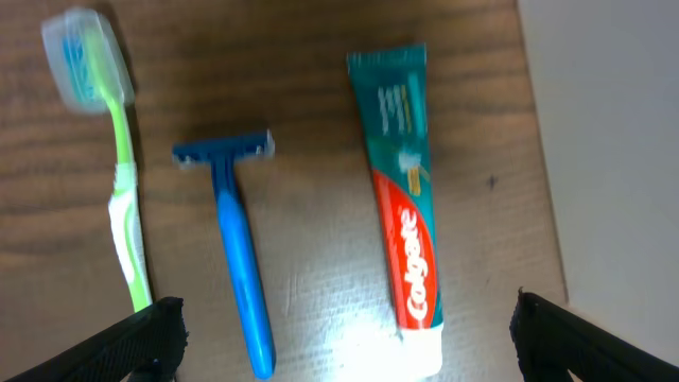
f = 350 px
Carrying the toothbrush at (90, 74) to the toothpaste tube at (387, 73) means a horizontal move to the right in the frame.
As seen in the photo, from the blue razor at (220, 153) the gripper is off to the right.
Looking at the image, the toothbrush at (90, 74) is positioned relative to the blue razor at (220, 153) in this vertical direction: up.
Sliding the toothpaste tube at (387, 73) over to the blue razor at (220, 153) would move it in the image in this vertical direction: down.
